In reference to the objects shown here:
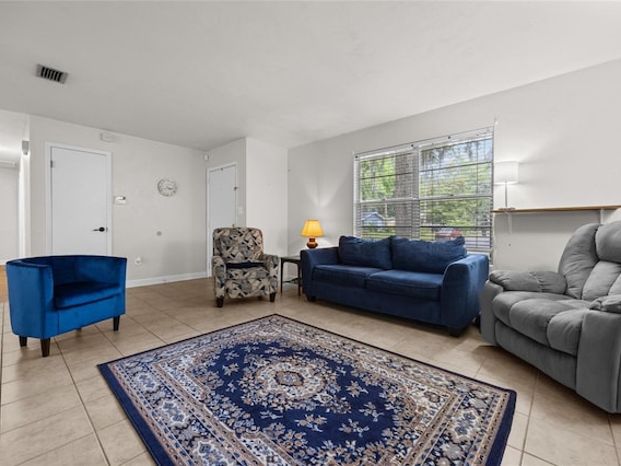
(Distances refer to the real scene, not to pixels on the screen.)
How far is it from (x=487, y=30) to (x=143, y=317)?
424 centimetres

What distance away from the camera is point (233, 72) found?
9.38 feet

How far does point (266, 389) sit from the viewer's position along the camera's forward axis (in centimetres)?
177

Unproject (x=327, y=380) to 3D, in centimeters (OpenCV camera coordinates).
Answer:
(11, 97, 187)

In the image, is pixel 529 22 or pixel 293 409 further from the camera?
pixel 529 22

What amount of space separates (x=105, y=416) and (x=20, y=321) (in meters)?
1.48

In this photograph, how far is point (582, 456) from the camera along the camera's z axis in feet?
3.99

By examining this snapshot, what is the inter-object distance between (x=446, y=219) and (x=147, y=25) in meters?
3.59

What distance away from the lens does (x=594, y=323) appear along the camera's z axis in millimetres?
1496

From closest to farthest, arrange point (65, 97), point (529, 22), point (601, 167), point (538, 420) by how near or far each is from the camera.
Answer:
point (538, 420) < point (529, 22) < point (601, 167) < point (65, 97)

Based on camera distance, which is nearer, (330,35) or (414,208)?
(330,35)

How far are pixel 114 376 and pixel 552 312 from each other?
9.53 feet

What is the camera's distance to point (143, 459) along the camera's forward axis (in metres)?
1.26

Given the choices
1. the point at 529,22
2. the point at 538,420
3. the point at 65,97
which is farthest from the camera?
the point at 65,97

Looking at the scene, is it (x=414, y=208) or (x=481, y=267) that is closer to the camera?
(x=481, y=267)

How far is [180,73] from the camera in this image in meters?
2.90

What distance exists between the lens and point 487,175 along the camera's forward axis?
3292 mm

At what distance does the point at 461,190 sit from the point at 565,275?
4.80ft

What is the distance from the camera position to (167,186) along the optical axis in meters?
5.38

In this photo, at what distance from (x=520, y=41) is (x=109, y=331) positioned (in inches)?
177

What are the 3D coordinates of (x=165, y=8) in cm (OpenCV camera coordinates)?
(-101, -158, 203)

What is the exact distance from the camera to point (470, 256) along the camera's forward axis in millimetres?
2928

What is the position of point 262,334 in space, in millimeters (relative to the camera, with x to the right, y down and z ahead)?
(-441, 946, 2677)
